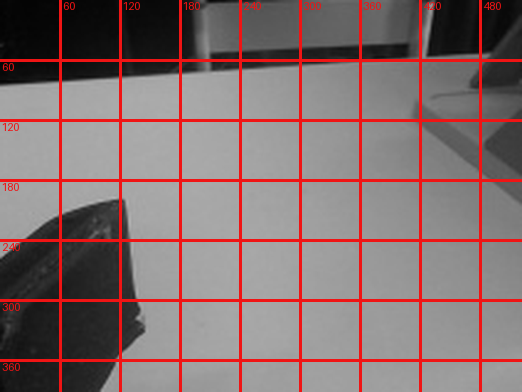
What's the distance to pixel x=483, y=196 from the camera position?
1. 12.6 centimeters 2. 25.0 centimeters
2
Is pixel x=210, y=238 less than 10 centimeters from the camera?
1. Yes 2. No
2
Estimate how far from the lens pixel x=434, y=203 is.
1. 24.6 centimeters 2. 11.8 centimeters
1
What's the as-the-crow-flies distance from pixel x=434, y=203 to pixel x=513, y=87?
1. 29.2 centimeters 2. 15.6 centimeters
2
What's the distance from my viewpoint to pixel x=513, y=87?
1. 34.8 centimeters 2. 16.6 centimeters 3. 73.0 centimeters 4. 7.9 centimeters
1
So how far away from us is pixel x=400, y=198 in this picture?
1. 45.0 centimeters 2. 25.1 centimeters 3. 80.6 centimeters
2
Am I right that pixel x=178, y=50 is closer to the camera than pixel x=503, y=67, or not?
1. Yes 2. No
2
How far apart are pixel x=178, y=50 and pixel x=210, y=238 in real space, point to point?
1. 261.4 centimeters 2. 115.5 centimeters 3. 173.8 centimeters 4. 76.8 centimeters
3
